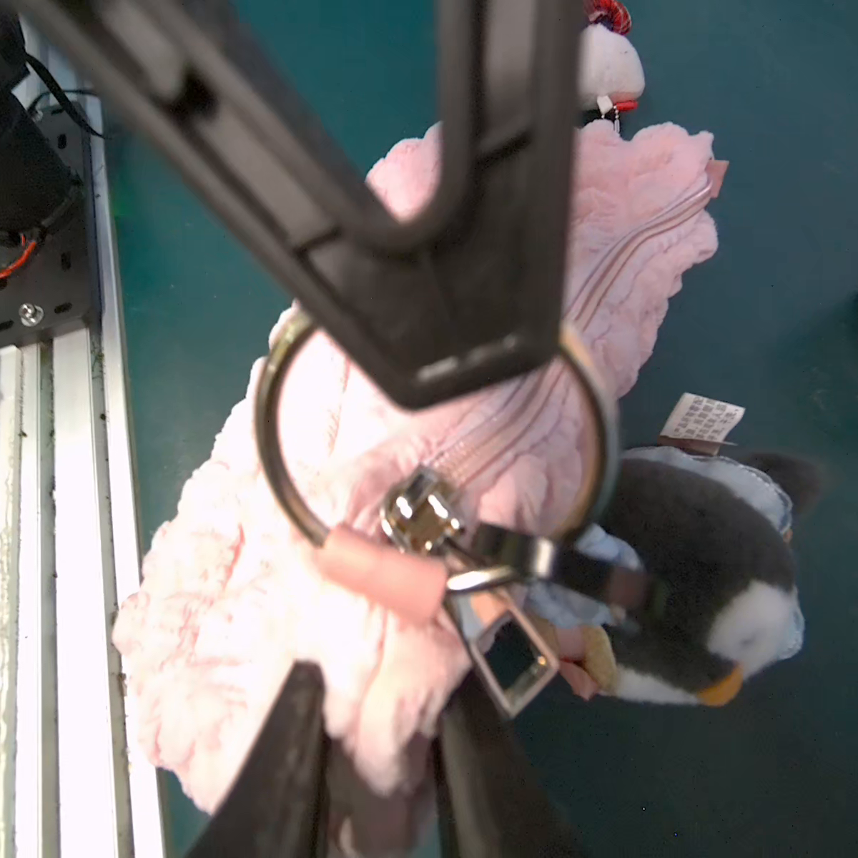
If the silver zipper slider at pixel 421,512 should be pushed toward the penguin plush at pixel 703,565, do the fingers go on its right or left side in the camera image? left
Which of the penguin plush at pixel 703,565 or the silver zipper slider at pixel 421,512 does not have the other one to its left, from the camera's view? the silver zipper slider
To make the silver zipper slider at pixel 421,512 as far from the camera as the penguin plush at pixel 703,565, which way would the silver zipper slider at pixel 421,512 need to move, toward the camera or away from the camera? away from the camera
